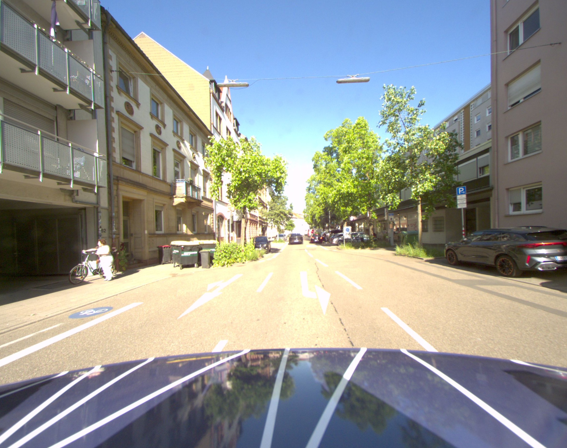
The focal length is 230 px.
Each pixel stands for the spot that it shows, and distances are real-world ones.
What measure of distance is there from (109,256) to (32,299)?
2484 millimetres

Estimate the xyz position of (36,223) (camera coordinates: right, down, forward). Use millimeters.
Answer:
(-9816, -13, 9212)

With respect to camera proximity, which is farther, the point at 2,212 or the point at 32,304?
the point at 2,212

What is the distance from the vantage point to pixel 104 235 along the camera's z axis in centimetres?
966

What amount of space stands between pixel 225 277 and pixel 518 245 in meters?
10.1

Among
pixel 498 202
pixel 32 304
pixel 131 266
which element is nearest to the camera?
pixel 32 304

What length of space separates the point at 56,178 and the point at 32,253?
5.28 m

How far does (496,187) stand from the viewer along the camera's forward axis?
40.6ft

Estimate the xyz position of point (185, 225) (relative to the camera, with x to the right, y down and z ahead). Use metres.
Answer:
(-7.03, 0.17, 16.44)

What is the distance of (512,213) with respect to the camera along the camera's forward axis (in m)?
11.8

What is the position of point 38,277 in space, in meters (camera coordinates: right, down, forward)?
(-9.78, 2.17, 9.15)

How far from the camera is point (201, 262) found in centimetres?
1133

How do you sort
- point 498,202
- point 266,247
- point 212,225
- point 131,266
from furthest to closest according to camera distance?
1. point 212,225
2. point 266,247
3. point 498,202
4. point 131,266

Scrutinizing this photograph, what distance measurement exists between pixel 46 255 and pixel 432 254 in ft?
60.4

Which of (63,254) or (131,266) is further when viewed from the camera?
(131,266)

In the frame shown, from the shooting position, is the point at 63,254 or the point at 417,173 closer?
the point at 63,254

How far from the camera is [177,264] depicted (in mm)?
10958

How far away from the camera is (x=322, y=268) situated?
33.7 ft

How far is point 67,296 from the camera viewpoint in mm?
6792

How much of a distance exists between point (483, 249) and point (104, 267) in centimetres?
1370

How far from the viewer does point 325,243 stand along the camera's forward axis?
104 ft

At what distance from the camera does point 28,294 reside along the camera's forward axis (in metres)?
6.90

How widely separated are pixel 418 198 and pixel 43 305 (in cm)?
1718
